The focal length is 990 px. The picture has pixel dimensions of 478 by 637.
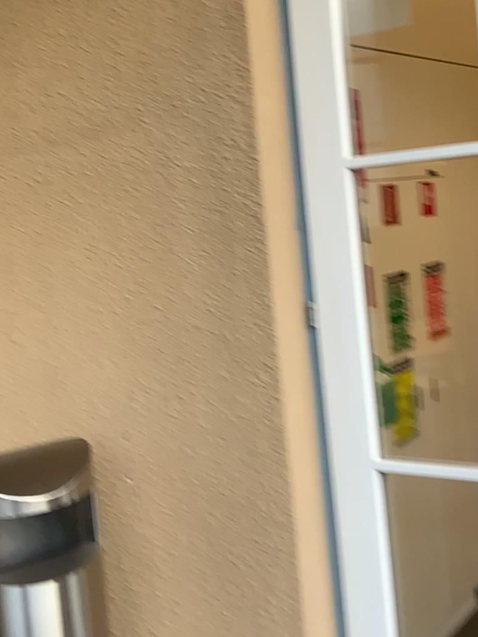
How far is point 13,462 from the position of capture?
244cm

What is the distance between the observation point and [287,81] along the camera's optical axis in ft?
8.35

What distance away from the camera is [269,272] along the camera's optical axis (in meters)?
2.55

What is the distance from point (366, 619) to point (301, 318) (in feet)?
2.72

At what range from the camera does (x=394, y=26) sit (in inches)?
145

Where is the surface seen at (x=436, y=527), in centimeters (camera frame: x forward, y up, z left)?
(379, -76, -72)

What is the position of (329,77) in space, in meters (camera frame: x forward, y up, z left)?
(2.52, 0.62, -0.23)

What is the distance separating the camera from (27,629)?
2405 millimetres

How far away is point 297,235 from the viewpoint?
8.43ft

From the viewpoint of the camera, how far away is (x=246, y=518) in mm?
2686

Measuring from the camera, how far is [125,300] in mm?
2801

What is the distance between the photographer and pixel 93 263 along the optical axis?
2842mm

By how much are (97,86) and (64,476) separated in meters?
1.08

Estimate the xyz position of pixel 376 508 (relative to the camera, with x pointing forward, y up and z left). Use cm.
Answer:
(278, -51, -37)
